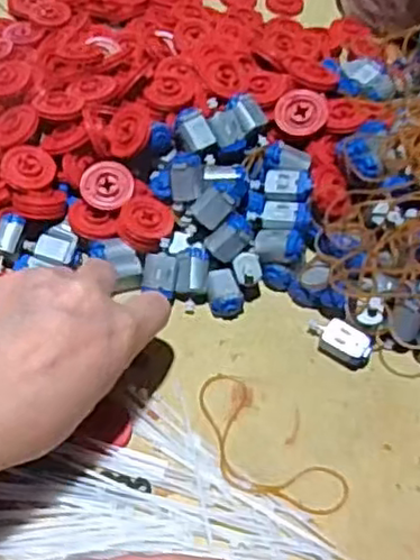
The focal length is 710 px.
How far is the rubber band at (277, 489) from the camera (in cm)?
37.5
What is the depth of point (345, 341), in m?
0.40
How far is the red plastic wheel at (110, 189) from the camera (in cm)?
44.1
